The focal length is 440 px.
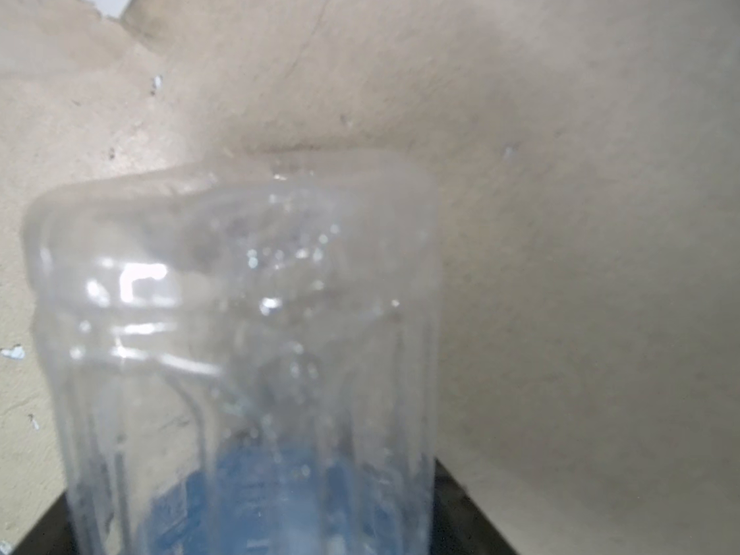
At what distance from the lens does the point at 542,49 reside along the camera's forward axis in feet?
0.298

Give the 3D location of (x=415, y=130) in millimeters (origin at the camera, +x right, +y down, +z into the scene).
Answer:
(9, -29, 96)

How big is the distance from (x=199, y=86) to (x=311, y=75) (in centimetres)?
2.6

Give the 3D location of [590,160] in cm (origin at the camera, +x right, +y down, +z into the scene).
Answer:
(4.0, -2.2, 9.7)

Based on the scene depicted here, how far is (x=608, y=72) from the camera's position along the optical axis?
92mm

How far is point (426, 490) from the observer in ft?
0.314

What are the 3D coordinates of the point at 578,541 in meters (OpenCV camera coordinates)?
(0.046, 0.057, 0.124)

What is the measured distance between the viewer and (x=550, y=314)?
107mm

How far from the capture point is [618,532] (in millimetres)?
123

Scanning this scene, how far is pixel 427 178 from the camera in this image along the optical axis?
99mm

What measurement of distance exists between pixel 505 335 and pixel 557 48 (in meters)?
0.055

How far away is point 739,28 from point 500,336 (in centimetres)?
6.5

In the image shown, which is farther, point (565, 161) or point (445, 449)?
point (445, 449)

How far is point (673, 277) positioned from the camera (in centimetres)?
10.4

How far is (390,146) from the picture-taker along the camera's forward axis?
97mm

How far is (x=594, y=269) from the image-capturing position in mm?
104

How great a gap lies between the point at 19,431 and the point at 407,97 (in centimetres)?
15.3

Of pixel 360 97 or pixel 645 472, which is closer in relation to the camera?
pixel 360 97

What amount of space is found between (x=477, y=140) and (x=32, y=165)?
0.365 feet

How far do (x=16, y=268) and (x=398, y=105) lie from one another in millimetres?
114

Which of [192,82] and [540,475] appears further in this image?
[540,475]
